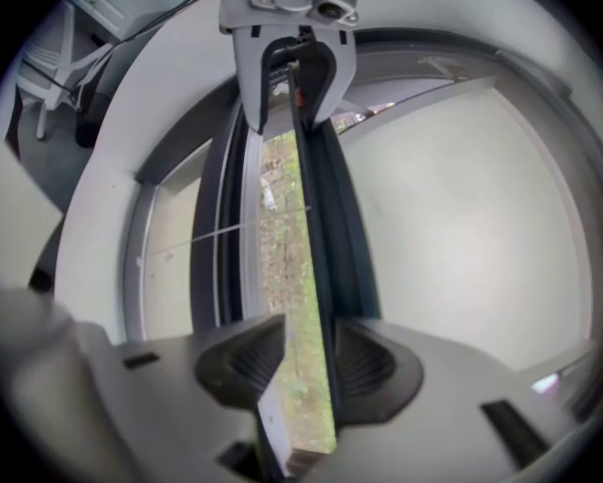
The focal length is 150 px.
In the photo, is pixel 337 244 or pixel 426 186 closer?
pixel 337 244

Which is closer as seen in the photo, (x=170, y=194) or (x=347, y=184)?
(x=347, y=184)

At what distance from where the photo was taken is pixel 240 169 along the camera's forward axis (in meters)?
0.206

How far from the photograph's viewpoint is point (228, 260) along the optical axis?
0.170m

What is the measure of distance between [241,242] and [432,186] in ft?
1.431

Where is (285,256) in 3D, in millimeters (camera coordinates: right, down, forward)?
(-176, 164, 1639)

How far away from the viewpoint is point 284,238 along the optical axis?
169.9 centimetres

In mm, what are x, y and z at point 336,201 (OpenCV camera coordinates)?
(30, -35, 125)

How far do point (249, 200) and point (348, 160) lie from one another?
395 mm

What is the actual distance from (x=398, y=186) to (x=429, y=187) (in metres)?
0.081

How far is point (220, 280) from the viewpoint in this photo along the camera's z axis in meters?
0.156

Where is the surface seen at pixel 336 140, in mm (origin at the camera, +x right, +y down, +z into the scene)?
(34, -101, 132)

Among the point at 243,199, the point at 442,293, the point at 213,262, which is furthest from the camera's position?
the point at 442,293

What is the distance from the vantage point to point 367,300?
0.336 feet

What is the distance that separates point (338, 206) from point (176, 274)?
77.9 cm

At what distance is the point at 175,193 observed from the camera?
70.8 cm

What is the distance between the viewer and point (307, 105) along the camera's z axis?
13.3 cm

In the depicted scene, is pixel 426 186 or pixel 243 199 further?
pixel 426 186

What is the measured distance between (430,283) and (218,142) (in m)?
0.531

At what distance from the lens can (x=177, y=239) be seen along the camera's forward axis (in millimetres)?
668

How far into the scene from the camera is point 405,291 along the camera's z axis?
0.999 feet

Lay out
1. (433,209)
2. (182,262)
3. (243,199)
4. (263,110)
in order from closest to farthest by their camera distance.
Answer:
(263,110)
(243,199)
(433,209)
(182,262)

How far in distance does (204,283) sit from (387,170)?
488 mm
